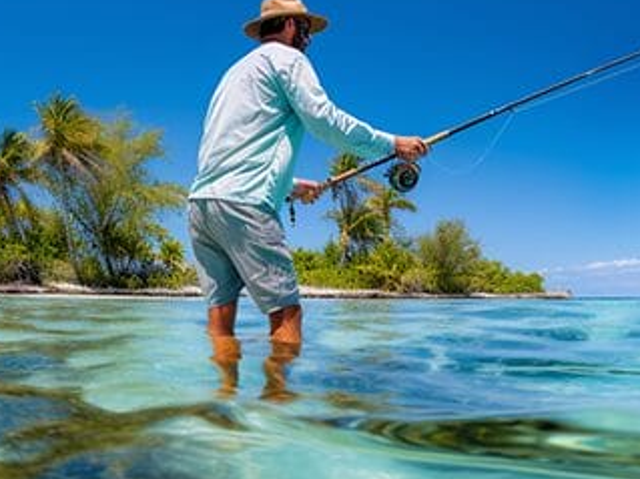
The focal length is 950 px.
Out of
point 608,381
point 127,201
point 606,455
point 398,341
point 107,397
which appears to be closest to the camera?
point 606,455

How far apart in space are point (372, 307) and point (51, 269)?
25.8 meters

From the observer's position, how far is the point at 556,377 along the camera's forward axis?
4400mm

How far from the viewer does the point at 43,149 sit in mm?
42668

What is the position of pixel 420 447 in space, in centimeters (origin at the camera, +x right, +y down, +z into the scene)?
(27, 55, 248)

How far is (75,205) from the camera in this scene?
140ft

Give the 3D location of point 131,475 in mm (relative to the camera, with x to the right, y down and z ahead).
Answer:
(-435, 565, 2383)

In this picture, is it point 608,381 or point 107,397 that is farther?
point 608,381

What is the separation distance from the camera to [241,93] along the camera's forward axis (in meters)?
4.74

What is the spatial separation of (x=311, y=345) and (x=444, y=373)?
1711mm

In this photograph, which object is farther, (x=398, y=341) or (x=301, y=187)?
(x=398, y=341)

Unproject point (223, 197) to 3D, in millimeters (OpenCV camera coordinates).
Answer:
(-439, -202, 4697)

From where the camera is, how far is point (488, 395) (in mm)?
3636

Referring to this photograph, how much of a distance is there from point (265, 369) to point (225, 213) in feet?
2.93

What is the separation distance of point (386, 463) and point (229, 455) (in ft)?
1.34

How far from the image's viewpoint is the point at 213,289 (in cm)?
507

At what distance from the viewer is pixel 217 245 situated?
4.99 m

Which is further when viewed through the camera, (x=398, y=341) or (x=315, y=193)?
(x=398, y=341)

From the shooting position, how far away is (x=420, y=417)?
296 cm

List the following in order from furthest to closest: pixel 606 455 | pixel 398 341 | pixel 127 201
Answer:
pixel 127 201
pixel 398 341
pixel 606 455

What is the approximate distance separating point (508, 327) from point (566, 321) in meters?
1.05

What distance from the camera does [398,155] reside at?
4981 millimetres

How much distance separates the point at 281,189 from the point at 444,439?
2447 mm
